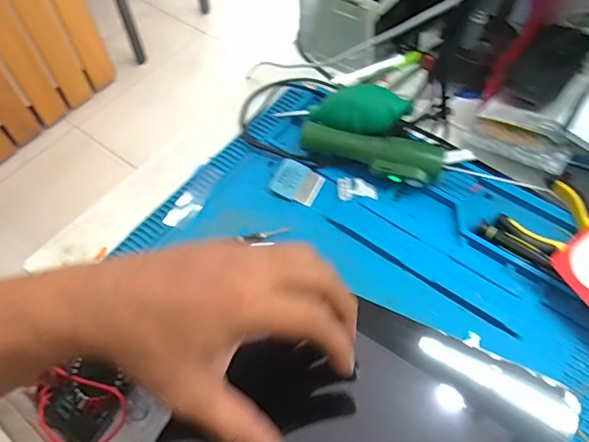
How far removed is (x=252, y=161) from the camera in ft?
1.557

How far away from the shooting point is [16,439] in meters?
0.363

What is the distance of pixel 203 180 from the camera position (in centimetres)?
46.4

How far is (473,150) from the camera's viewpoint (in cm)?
45.7

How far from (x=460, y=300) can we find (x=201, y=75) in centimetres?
165.0

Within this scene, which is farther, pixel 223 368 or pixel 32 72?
pixel 32 72

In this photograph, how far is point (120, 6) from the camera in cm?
155.1

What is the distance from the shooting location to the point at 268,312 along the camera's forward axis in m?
0.258

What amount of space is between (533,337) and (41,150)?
5.126ft

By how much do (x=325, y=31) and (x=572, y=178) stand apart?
12.36 inches

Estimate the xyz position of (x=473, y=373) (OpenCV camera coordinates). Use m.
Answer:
(0.287, 0.244, 0.747)

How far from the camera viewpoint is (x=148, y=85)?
167.9cm

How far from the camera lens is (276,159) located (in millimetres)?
474

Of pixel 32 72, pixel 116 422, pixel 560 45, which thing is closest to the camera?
pixel 116 422

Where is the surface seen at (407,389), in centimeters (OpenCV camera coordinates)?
(17.0, 25.5, 70.7)

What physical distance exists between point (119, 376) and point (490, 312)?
1.071 ft

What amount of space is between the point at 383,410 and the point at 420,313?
0.391m

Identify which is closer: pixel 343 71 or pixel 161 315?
pixel 161 315

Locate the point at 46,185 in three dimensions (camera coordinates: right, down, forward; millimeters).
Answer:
(-842, -122, 1584)

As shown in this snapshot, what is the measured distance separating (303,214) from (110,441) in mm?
260

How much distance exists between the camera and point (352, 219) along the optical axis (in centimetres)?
43.8

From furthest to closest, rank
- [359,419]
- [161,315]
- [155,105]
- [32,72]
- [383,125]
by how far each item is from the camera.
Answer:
[155,105] > [32,72] > [359,419] > [383,125] > [161,315]

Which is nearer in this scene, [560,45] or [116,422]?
[116,422]
